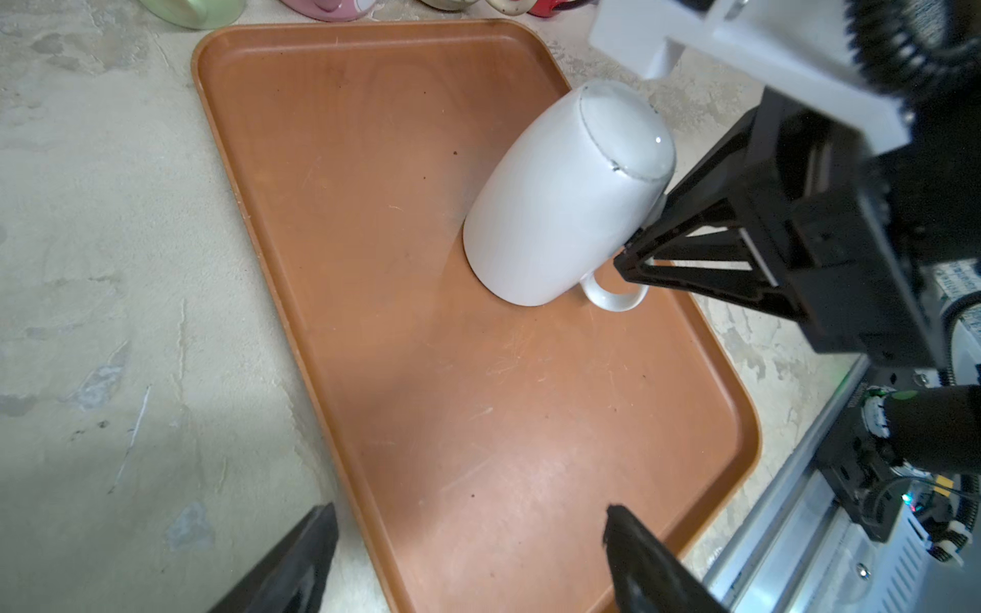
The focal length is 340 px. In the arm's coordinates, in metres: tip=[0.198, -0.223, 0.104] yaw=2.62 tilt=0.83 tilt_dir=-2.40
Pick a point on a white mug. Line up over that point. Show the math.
White mug: pixel (580, 177)
Where the gripper would land: (411, 458)
Error right in the picture ≈ 0.052 m
Error up in the picture ≈ 0.108 m
Picture right, in the arm's axes = (cos(yaw), sin(yaw)) = (cos(2.62), sin(2.62)) = (-0.867, 0.498)
Picture up, in the arm's axes = (-sin(yaw), cos(yaw)) = (-0.498, -0.867)
Move = error right × picture right + error up × picture up = 0.052 × (-0.867, 0.498) + 0.108 × (-0.498, -0.867) = (-0.099, -0.068) m
Target = tip + move = (0.198, -0.223) + (-0.099, -0.068) = (0.099, -0.291) m
Length of the move = √((-0.099)² + (-0.068)²) = 0.120 m
Lined up to begin with (within 0.02 m)? 0.120 ≥ 0.02, so no
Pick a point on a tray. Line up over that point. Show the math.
Tray: pixel (502, 418)
Where the gripper would land: (411, 458)
Error right in the picture ≈ 0.051 m
Error up in the picture ≈ 0.017 m
Picture right, in the arm's axes = (cos(yaw), sin(yaw)) = (cos(2.62), sin(2.62)) = (-0.867, 0.498)
Picture up, in the arm's axes = (-sin(yaw), cos(yaw)) = (-0.498, -0.867)
Move = error right × picture right + error up × picture up = 0.051 × (-0.867, 0.498) + 0.017 × (-0.498, -0.867) = (-0.053, 0.011) m
Target = tip + move = (0.198, -0.223) + (-0.053, 0.011) = (0.145, -0.212) m
Length of the move = √((-0.053)² + 0.011²) = 0.054 m
Lined up to begin with (within 0.02 m)? 0.054 ≥ 0.02, so no
